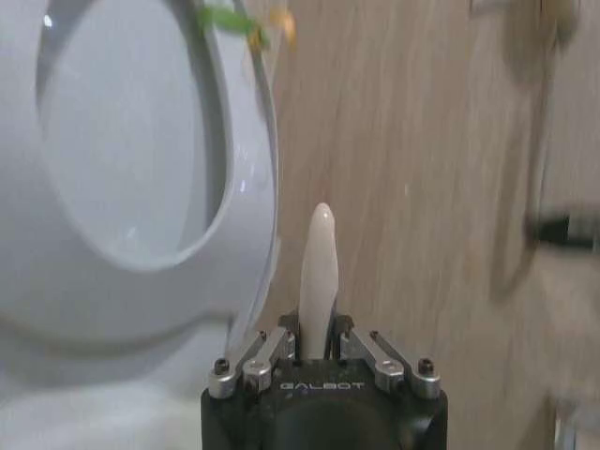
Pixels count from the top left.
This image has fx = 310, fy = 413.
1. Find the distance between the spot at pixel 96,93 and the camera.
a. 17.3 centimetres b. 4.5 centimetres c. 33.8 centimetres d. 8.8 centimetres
c. 33.8 centimetres
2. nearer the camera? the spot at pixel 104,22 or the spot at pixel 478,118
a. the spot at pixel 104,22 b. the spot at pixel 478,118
a. the spot at pixel 104,22
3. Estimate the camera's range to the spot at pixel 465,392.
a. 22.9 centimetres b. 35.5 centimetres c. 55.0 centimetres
c. 55.0 centimetres
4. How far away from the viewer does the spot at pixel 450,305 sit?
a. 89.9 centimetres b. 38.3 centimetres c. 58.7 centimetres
c. 58.7 centimetres
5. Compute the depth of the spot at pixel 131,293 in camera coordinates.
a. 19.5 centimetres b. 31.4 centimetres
b. 31.4 centimetres
